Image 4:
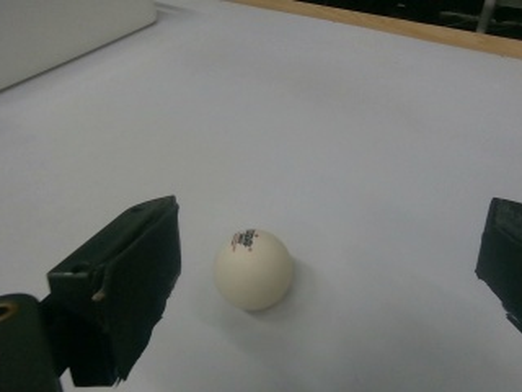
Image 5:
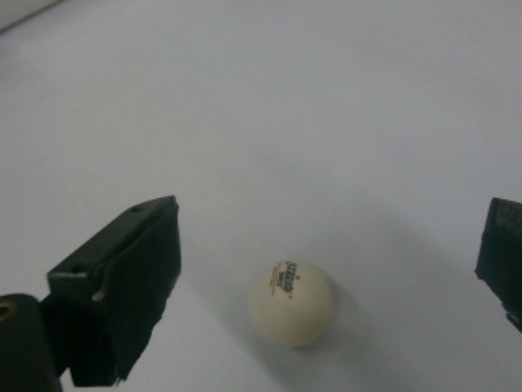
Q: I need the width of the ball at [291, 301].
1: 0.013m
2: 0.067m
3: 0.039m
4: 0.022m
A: 3
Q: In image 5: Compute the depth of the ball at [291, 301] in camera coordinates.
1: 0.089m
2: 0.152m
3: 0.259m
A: 2
